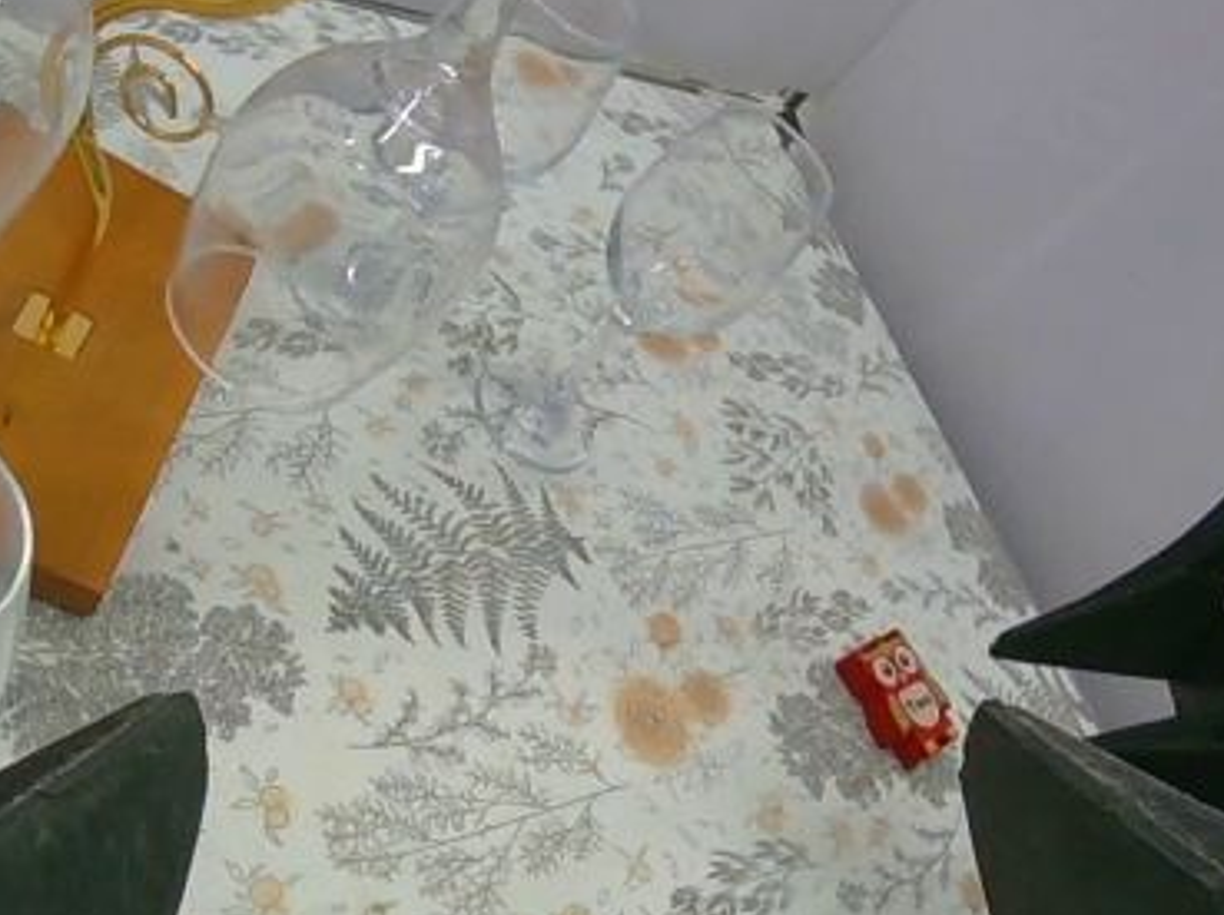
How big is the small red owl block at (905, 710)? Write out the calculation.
Real span ≈ 7.1 cm
Edge pixels: (862, 643), (934, 755)
Apparent span = √((934 - 862)² + (755 - 643)²) = 133 px
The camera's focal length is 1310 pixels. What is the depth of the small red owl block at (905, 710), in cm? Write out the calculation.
Depth = focal length · real span / apparent span = 1310 · 7.1 / 133 = 69.9 cm
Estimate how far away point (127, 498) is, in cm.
49.1
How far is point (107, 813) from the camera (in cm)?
12.0
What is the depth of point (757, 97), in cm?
102.5
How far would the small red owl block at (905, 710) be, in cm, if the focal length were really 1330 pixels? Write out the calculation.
Depth = focal length · real span / apparent span = 1330 · 7.1 / 133 = 71.0 cm
